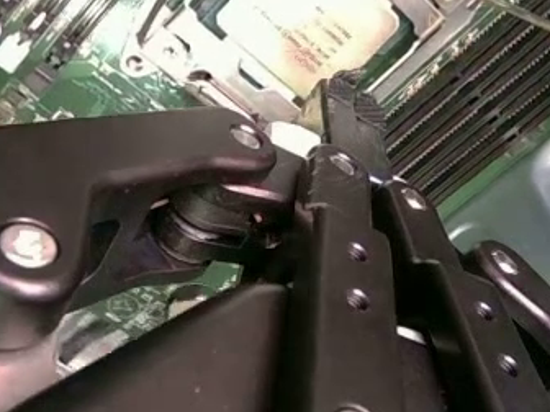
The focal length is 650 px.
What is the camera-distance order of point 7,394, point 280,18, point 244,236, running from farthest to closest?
point 280,18, point 244,236, point 7,394

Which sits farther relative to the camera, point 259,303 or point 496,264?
point 496,264

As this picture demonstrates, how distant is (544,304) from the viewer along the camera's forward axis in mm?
114

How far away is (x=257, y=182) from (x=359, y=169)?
0.023 metres

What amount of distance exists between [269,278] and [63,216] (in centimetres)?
4.3

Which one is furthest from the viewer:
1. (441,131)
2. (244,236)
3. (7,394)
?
(441,131)

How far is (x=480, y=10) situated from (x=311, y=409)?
15.8 centimetres

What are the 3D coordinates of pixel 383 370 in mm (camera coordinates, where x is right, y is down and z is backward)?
(13, 19, -77)

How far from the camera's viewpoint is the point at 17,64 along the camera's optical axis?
18.0cm

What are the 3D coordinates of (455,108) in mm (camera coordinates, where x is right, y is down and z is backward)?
(59, -32, -207)

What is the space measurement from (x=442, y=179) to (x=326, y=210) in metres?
0.129

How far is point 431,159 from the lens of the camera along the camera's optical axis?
21.8 cm

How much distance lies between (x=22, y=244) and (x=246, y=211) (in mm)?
48

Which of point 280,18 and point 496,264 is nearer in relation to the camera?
point 496,264

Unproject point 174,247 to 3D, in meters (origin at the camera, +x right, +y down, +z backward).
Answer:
(-0.017, 0.007, -0.112)

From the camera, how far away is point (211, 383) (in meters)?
0.073

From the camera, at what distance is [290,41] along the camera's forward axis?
18.8cm

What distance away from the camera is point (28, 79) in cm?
20.2

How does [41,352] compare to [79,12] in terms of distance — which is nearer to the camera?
[41,352]

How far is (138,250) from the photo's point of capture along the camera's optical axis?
0.359 feet

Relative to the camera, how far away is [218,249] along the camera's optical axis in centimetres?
11.4

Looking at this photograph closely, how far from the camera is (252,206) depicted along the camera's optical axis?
11.4 cm

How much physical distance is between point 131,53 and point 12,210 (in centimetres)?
13.0
